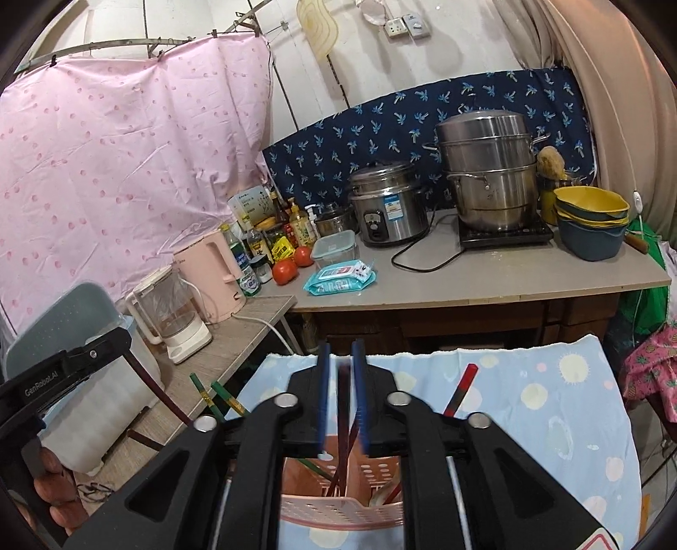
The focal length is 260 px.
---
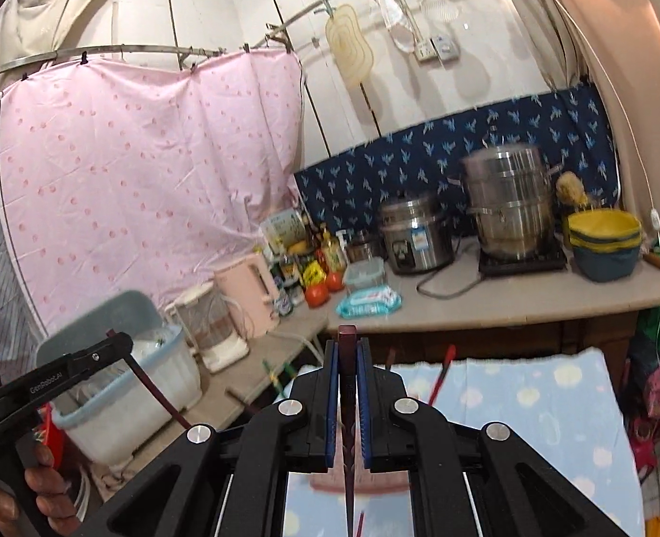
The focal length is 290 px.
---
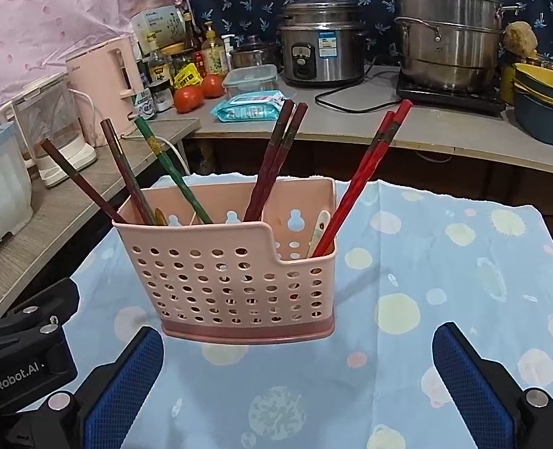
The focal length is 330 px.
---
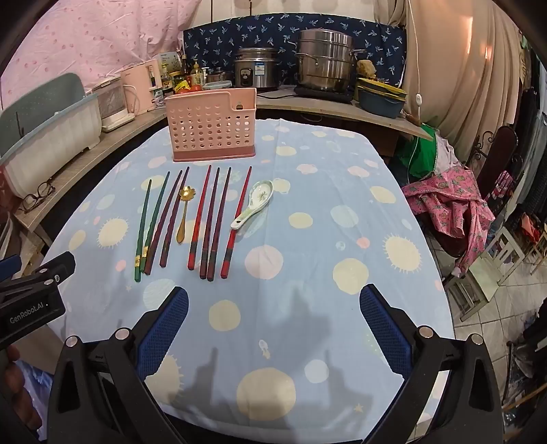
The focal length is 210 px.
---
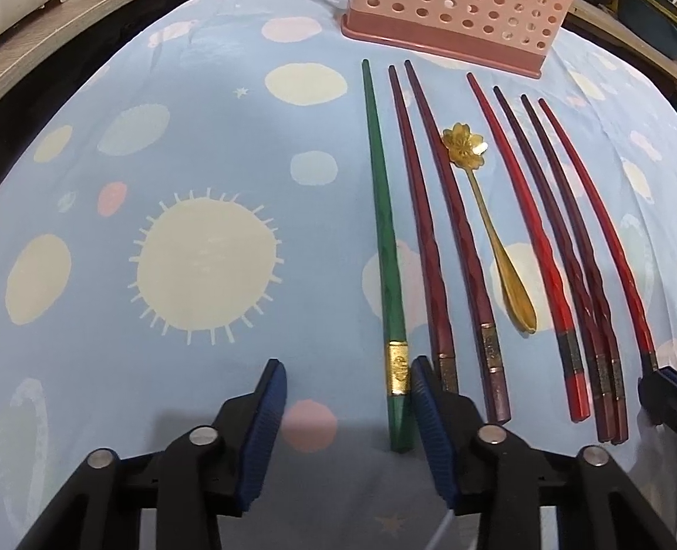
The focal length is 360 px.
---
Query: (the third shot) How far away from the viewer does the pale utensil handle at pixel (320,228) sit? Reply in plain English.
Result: In camera coordinates, the pale utensil handle at pixel (320,228) has a depth of 30.6 centimetres.
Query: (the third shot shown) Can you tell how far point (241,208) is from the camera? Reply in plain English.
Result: Point (241,208) is at a depth of 30.7 centimetres.
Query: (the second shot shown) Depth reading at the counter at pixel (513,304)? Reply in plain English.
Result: The estimated depth of the counter at pixel (513,304) from the camera is 63.1 centimetres.
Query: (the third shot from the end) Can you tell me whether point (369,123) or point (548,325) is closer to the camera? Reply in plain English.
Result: Of point (548,325) and point (369,123), the one nearer the lens is point (548,325).
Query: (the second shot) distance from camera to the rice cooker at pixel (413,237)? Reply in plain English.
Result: The distance between the lens and the rice cooker at pixel (413,237) is 96.1 centimetres.
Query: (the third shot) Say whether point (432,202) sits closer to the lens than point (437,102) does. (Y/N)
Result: Y
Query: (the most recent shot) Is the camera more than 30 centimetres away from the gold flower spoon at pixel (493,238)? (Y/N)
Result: N
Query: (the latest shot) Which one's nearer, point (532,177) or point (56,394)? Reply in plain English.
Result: Of point (532,177) and point (56,394), the lower depth value goes to point (56,394).
